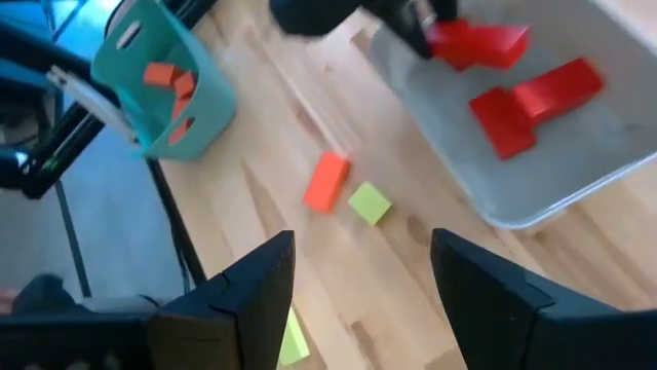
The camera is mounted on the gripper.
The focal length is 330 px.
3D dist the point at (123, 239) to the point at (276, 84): 1.68m
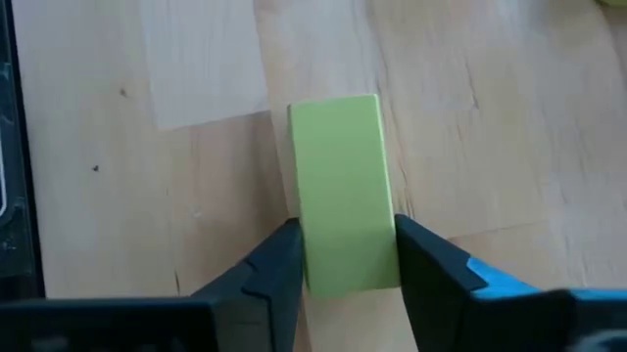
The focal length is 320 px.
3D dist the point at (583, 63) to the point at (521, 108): 0.02m
